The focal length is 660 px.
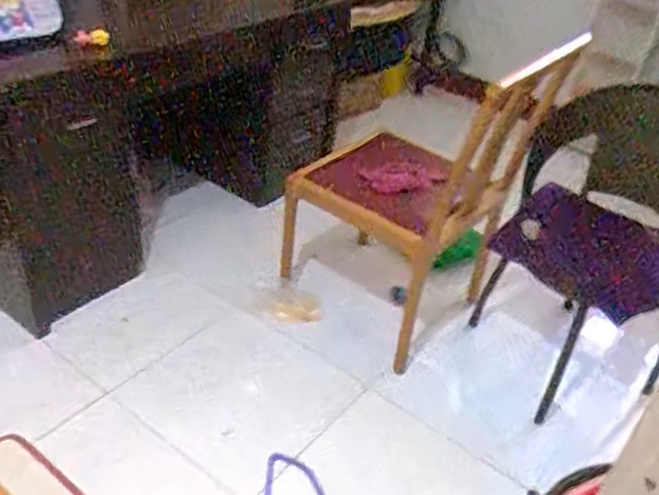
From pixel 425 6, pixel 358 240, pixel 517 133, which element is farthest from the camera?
pixel 425 6

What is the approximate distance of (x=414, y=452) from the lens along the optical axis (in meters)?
1.697

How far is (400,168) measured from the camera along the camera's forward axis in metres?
1.703

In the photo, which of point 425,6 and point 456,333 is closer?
point 456,333

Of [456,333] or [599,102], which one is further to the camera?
[456,333]

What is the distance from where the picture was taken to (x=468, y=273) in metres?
1.944

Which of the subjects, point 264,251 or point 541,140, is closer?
point 541,140

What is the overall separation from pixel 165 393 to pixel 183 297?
269 mm

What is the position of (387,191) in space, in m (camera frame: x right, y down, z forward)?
(0.151, -0.146, 1.730)

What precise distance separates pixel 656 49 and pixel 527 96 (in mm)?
1328

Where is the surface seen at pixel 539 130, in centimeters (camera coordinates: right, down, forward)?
(56.1, -31.2, 176.8)

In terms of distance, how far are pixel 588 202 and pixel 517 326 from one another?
0.415m

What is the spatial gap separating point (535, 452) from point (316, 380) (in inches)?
25.27

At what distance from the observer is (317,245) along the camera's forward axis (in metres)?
1.959

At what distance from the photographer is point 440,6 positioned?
2.711 m

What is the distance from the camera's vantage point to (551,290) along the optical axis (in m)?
1.906

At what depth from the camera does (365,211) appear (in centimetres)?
172.4

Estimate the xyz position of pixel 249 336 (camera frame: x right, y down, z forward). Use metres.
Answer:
(-0.229, 0.256, 1.899)

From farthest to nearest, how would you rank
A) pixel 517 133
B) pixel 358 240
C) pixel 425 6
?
pixel 425 6 > pixel 358 240 > pixel 517 133

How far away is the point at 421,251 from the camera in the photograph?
1.662m

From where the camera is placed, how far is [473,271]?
1928mm

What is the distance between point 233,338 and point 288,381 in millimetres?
207

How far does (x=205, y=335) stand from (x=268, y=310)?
195 millimetres
